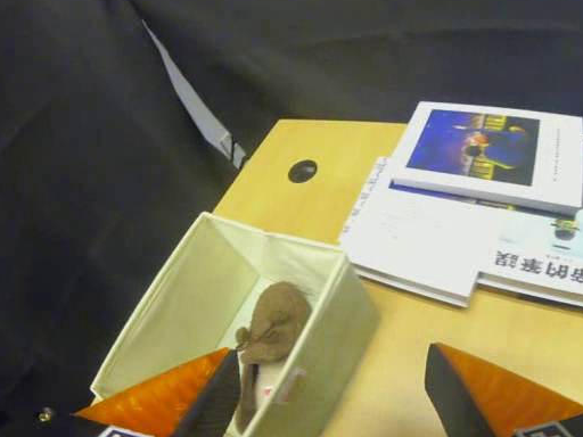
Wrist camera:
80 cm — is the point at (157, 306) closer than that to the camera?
yes
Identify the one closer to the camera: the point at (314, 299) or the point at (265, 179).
point at (314, 299)
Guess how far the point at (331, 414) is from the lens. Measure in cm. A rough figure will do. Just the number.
37
